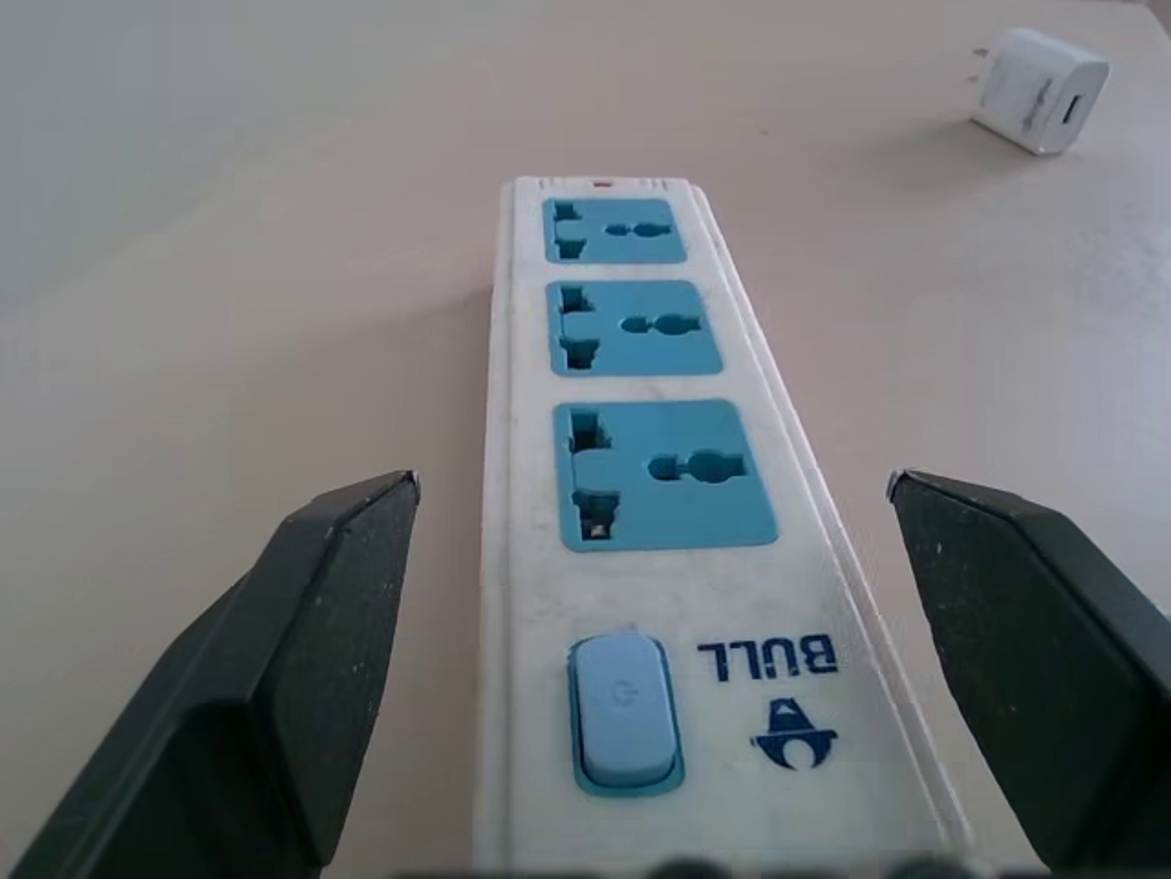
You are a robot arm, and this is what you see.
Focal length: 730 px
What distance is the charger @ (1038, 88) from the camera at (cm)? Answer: About 28.3 cm.
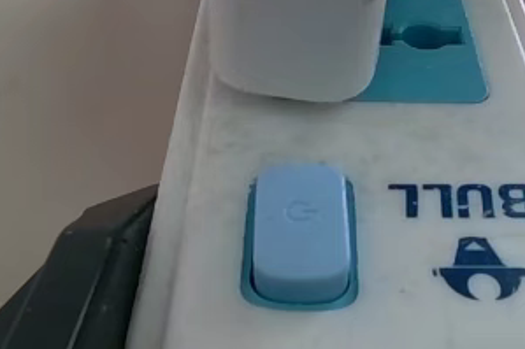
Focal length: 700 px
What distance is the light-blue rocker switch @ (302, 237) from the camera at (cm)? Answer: About 8.1 cm.
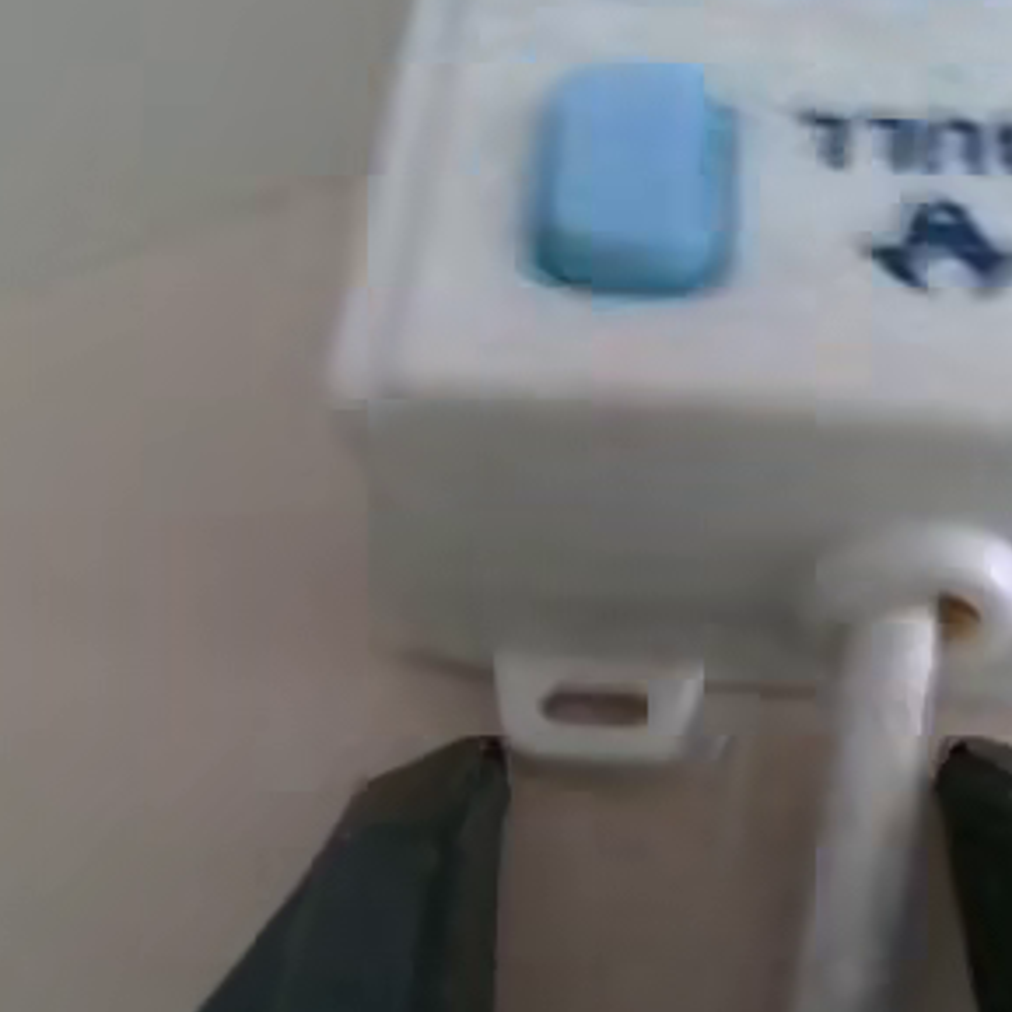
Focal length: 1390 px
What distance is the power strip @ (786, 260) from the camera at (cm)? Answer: About 8.5 cm.
